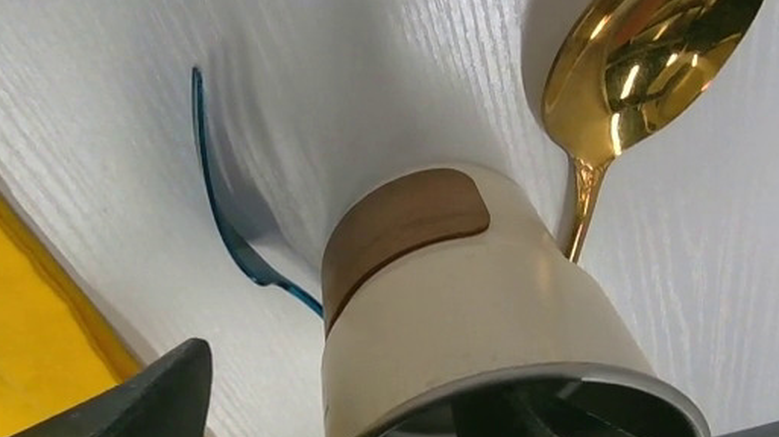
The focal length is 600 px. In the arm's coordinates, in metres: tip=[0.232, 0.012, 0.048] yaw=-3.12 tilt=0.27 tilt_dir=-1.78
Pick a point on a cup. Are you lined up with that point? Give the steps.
Cup: pixel (465, 293)
Going straight down, the gripper lands at: (328, 348)
Offset right in the image: about 0.026 m
Offset up in the image: about 0.033 m
Image right, in the arm's axes = (cos(yaw), sin(yaw)) = (cos(-3.12), sin(-3.12)) = (-1.000, -0.022)
Image up, in the arm's axes = (-sin(yaw), cos(yaw)) = (0.022, -1.000)
Move = offset right * image right + offset up * image up = 0.026 * (-1.000, -0.022) + 0.033 * (0.022, -1.000) = (-0.025, -0.034) m
Target = tip + move = (0.232, 0.012) + (-0.025, -0.034) = (0.207, -0.022) m
Length of the move = sqrt((-0.025)^2 + (-0.034)^2) = 0.042 m
Lined up (within 0.02 m)? 0.042 >= 0.02, so no
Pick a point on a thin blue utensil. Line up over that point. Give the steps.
Thin blue utensil: pixel (240, 254)
Going straight down, the gripper lands at: (328, 348)
Offset right in the image: about -0.023 m
Offset up in the image: about 0.006 m
Image right, in the arm's axes = (cos(yaw), sin(yaw)) = (cos(-3.12), sin(-3.12)) = (-1.000, -0.022)
Image up, in the arm's axes = (-sin(yaw), cos(yaw)) = (0.022, -1.000)
Move = offset right * image right + offset up * image up = -0.023 * (-1.000, -0.022) + 0.006 * (0.022, -1.000) = (0.023, -0.005) m
Target = tip + move = (0.232, 0.012) + (0.023, -0.005) = (0.255, 0.007) m
Length of the move = sqrt(0.023^2 + (-0.005)^2) = 0.024 m
Lined up to begin with (within 0.02 m)? 0.024 >= 0.02, so no
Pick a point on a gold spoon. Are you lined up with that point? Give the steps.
Gold spoon: pixel (655, 26)
Going straight down, the gripper lands at: (328, 348)
Offset right in the image: about 0.068 m
Offset up in the image: about 0.075 m
Image right, in the arm's axes = (cos(yaw), sin(yaw)) = (cos(-3.12), sin(-3.12)) = (-1.000, -0.022)
Image up, in the arm's axes = (-sin(yaw), cos(yaw)) = (0.022, -1.000)
Move = offset right * image right + offset up * image up = 0.068 * (-1.000, -0.022) + 0.075 * (0.022, -1.000) = (-0.066, -0.076) m
Target = tip + move = (0.232, 0.012) + (-0.066, -0.076) = (0.166, -0.064) m
Length of the move = sqrt((-0.066)^2 + (-0.076)^2) = 0.101 m
Lined up (within 0.02 m)? 0.101 >= 0.02, so no
